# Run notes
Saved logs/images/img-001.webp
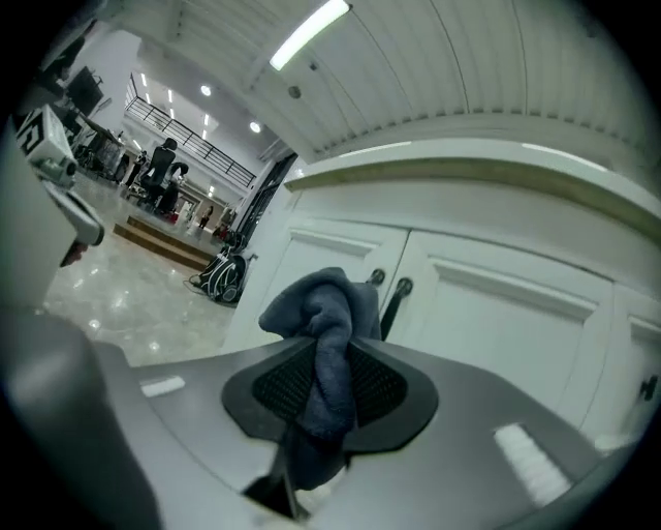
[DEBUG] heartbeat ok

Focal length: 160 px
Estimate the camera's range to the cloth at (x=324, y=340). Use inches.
3.7
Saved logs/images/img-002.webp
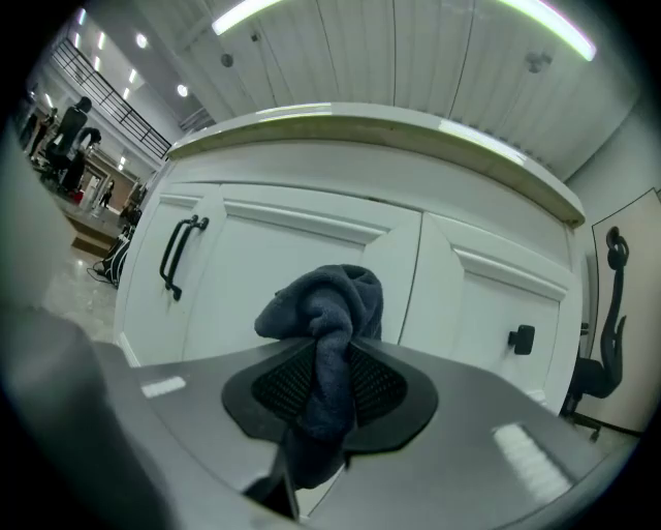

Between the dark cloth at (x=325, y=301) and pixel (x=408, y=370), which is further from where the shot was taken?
dark cloth at (x=325, y=301)
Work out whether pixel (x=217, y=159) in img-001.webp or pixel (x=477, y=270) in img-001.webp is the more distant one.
pixel (x=217, y=159) in img-001.webp
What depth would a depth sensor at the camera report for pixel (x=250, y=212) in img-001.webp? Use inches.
183.6
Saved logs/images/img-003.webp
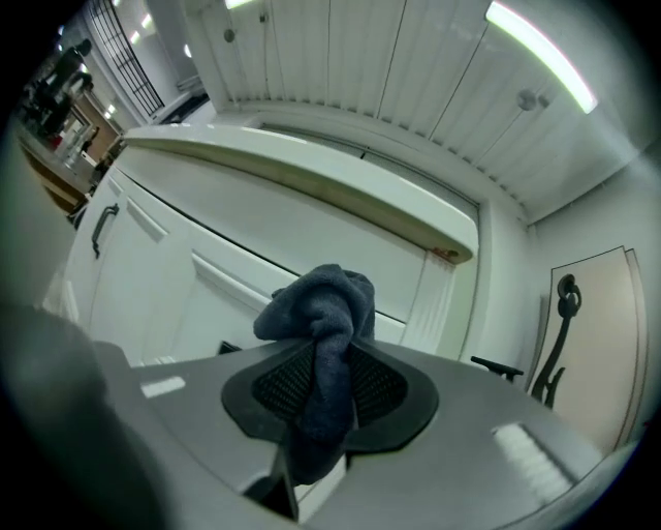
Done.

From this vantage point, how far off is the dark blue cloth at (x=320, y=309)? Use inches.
3.8
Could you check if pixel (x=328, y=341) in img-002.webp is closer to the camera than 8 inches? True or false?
true
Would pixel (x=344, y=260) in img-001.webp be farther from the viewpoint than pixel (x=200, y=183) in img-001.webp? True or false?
false
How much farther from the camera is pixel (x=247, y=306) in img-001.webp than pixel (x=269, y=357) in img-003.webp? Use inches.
10.3
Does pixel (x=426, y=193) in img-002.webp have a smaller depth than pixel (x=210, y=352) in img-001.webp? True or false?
true
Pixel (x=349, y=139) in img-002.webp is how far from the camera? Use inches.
6.8
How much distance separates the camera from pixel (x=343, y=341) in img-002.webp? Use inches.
3.6
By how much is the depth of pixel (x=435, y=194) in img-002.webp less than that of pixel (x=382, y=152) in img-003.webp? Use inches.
60.7
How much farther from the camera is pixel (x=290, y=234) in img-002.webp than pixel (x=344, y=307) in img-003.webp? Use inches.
2.2
